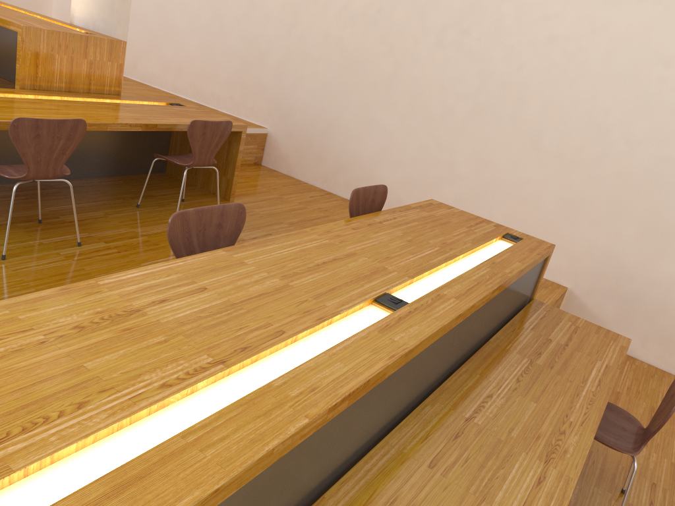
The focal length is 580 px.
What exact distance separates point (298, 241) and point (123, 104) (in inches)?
93.2

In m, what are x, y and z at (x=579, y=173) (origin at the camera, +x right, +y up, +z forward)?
(1.81, 0.59, 4.36)

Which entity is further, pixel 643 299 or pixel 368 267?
pixel 643 299

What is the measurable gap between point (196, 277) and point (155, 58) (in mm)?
5490

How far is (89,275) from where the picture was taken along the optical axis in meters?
2.89

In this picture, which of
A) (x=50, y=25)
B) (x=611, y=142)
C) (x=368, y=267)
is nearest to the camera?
(x=368, y=267)

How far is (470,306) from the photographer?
2052 millimetres

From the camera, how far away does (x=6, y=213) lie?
10.9ft

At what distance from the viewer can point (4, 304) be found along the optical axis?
1369 millimetres

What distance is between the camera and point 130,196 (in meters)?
4.11

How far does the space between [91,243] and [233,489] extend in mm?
2525

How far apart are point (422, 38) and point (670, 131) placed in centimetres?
202

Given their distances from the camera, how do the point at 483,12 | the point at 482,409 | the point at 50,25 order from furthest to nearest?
the point at 483,12, the point at 50,25, the point at 482,409

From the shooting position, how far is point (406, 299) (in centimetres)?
203

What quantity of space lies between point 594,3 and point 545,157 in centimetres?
111

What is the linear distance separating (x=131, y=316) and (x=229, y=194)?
10.3 feet

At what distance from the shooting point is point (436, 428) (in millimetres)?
1861

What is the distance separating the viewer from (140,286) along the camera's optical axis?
1605 mm

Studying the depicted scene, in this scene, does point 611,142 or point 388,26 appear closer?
point 611,142

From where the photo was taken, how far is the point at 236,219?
7.32ft

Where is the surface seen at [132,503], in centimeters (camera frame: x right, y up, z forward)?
(-33, -40, 93)

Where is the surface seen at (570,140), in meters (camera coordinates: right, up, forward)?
(1.74, 0.84, 4.36)
